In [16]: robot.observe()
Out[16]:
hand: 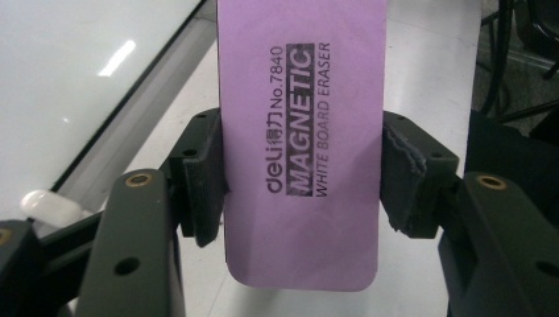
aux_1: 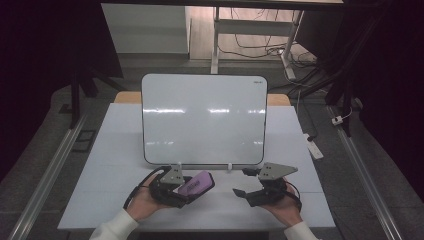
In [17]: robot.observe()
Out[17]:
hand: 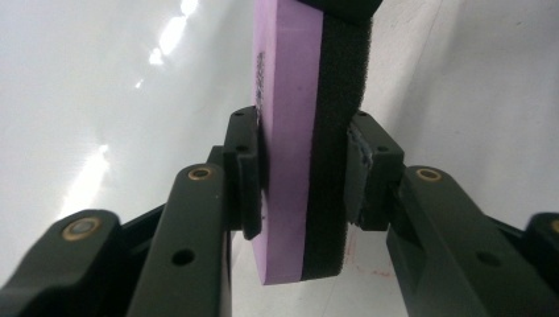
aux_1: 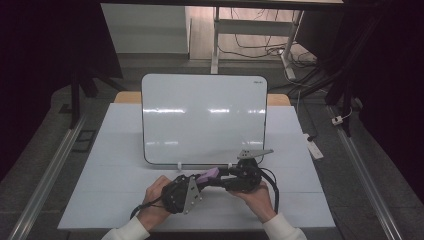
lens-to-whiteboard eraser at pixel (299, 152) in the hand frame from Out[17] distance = 94 millimeters
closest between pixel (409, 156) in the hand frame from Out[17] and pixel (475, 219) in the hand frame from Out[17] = Pixel (475, 219) in the hand frame from Out[17]
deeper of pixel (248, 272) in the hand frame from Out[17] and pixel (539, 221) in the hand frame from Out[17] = Pixel (248, 272) in the hand frame from Out[17]
